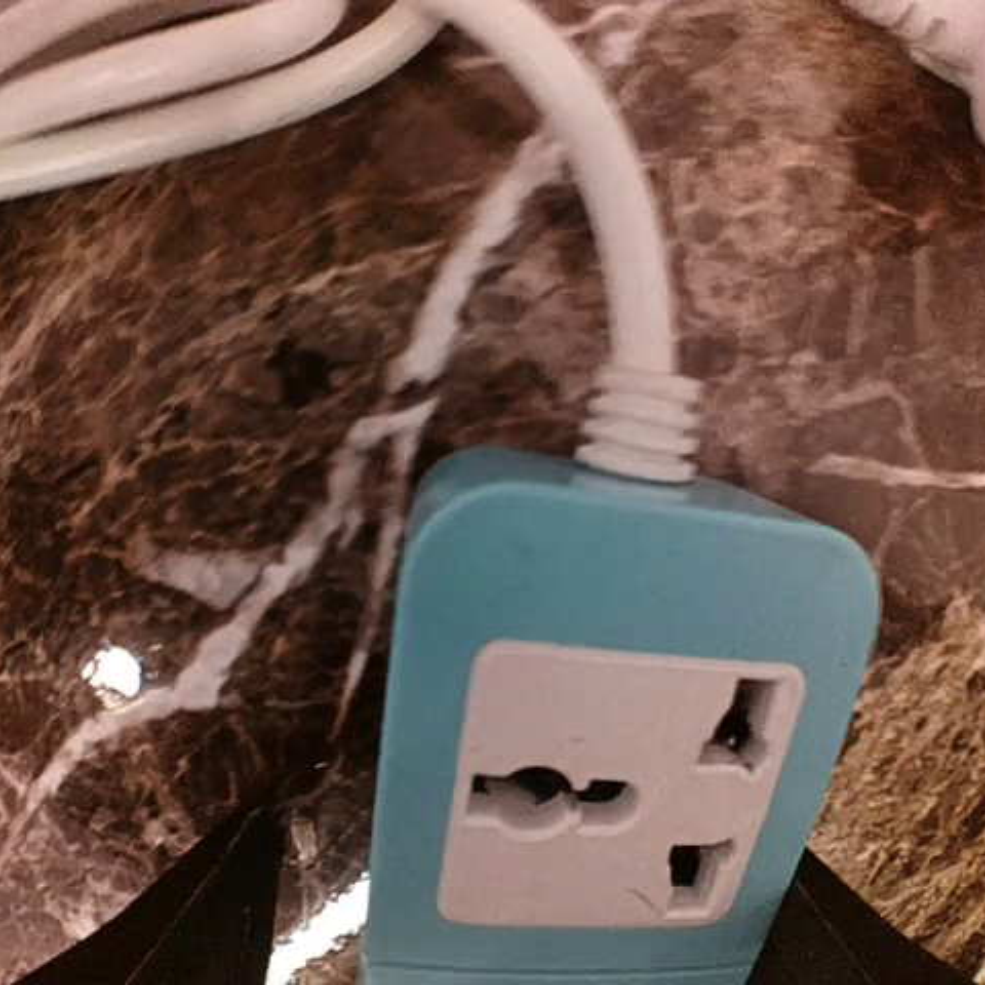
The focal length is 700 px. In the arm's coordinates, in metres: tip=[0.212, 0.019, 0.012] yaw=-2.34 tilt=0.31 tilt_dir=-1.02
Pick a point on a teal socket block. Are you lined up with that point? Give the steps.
Teal socket block: pixel (622, 719)
Going straight down, the gripper lands at: (502, 851)
Gap right in the picture ≈ 0.010 m
Gap up in the picture ≈ 0.034 m
Picture right, in the arm's axes = (cos(yaw), sin(yaw)) = (cos(-2.34), sin(-2.34)) = (-0.696, -0.718)
Picture up, in the arm's axes = (-sin(yaw), cos(yaw)) = (0.718, -0.696)
Move = gap right × picture right + gap up × picture up = 0.010 × (-0.696, -0.718) + 0.034 × (0.718, -0.696) = (0.017, -0.031) m
Goal = tip + move = (0.212, 0.019) + (0.017, -0.031) = (0.229, -0.012) m
Length of the move = √(0.017² + (-0.031)²) = 0.035 m
Lined up (within 0.02 m)? 0.035 ≥ 0.02, so no
